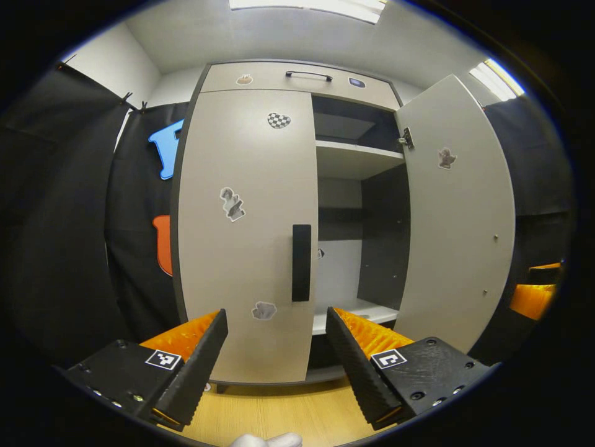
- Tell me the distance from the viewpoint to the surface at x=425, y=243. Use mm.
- 350 mm
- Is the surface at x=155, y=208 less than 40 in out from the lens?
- yes
